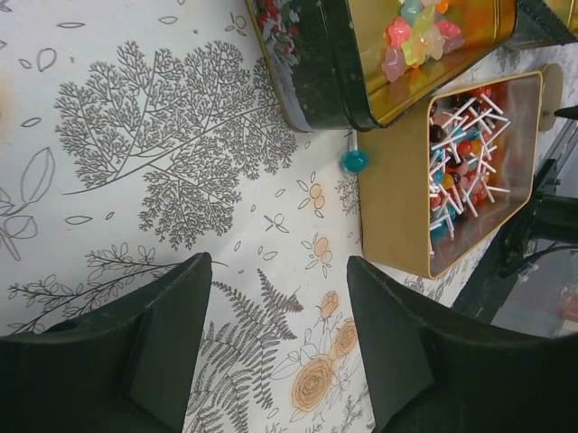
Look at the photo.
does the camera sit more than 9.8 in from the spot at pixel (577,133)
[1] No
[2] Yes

[2] Yes

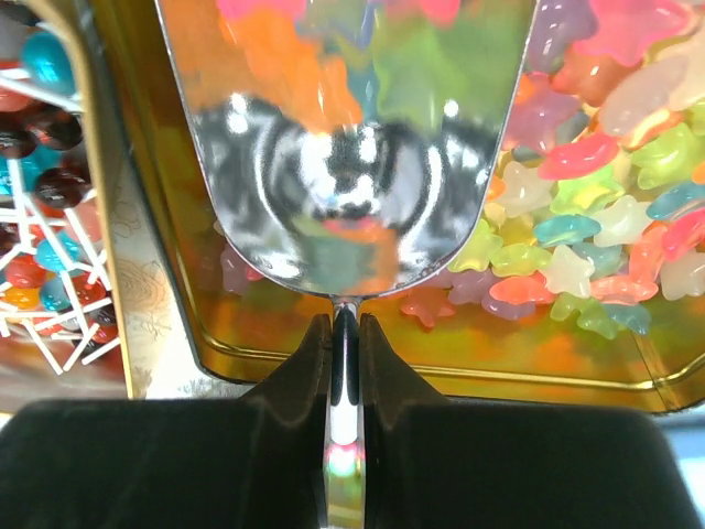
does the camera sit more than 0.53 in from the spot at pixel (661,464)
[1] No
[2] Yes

[2] Yes

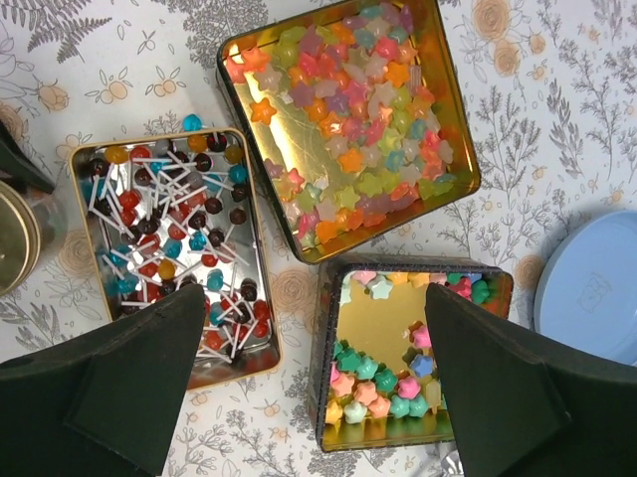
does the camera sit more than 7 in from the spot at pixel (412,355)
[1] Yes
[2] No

[1] Yes

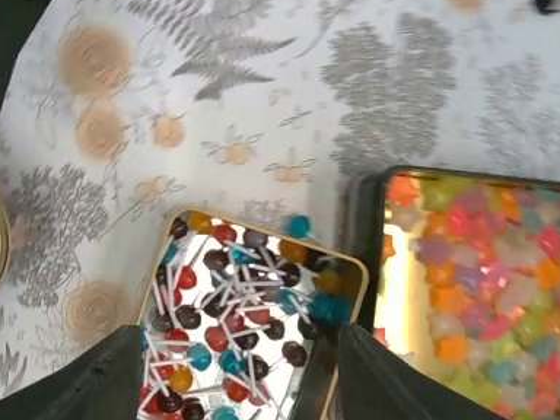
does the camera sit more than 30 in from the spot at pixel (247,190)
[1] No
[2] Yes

[1] No

